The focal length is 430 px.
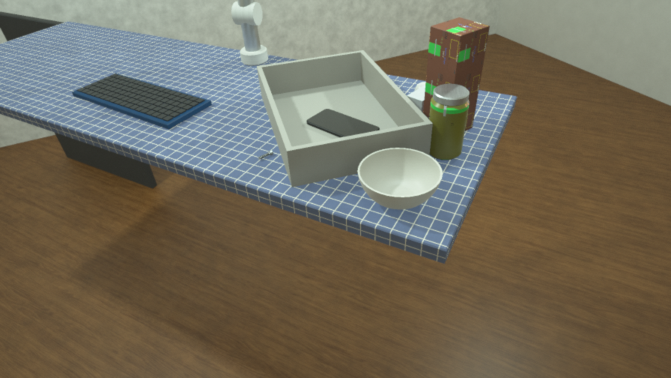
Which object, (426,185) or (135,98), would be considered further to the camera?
(135,98)

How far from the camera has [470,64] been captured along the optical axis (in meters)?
0.776

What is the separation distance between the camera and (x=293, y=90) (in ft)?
3.436

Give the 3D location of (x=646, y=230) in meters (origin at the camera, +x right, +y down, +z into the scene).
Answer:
(1.374, 0.184, 1.904)

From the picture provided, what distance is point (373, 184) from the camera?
2.383 ft

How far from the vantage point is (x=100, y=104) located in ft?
3.402

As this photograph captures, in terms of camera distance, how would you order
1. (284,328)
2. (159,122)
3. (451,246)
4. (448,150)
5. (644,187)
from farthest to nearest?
1. (644,187)
2. (284,328)
3. (159,122)
4. (448,150)
5. (451,246)

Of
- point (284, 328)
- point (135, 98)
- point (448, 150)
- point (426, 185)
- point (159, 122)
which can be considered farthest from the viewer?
point (284, 328)

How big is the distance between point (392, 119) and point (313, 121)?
0.167m

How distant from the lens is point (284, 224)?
2047mm

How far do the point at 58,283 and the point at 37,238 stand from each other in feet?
1.216

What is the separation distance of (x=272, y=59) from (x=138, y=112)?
41.6 centimetres

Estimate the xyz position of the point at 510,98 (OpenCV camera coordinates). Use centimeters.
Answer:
(39.5, -20.4, 97.3)

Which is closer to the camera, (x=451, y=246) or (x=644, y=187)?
(x=451, y=246)

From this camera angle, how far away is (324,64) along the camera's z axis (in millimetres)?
1029

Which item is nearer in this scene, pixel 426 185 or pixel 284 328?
pixel 426 185

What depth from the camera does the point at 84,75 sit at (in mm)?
1200

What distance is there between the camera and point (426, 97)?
848mm

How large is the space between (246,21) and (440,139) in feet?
2.161

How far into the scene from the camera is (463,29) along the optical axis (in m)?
0.745

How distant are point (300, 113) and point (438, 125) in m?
0.334

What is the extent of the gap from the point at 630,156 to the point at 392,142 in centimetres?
219.3

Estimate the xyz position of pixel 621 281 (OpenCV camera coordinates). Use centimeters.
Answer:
(112.5, 36.3, 169.4)
